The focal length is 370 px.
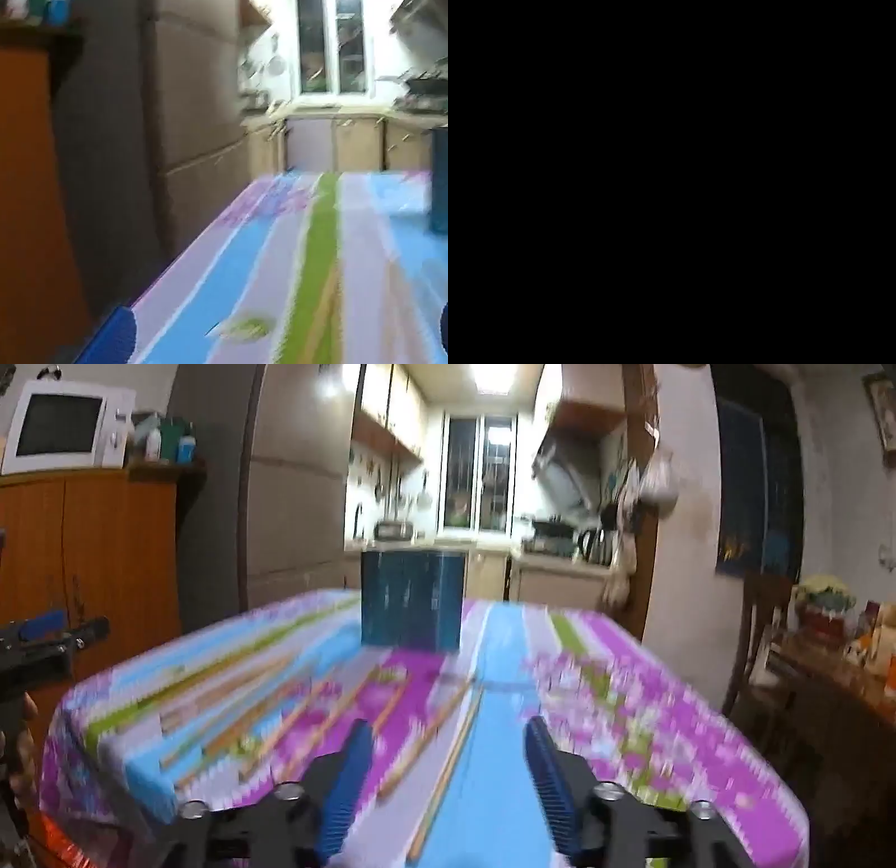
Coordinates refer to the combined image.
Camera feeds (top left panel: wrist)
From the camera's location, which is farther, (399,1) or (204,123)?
(399,1)

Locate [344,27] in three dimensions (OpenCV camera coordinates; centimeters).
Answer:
(112.3, -153.8, 328.2)

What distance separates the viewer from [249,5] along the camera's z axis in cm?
246.0

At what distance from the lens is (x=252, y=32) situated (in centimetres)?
340.5

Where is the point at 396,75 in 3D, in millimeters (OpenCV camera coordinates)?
(1575, -1026, 3111)

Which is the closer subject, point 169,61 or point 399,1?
point 169,61

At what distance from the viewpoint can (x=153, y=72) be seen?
0.832 meters

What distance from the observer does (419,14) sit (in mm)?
2091

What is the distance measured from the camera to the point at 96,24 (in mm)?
824

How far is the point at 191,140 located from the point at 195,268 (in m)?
0.613

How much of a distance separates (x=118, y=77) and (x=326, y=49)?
9.901 feet

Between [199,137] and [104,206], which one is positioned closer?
[104,206]

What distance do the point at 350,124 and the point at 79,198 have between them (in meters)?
2.497

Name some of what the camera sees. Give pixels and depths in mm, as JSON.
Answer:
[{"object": "grey fridge", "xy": [106, 77], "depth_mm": 835}]

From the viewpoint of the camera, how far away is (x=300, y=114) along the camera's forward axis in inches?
120.82

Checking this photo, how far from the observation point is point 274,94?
3475 mm

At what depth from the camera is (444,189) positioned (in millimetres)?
364

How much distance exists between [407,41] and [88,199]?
3.197 meters
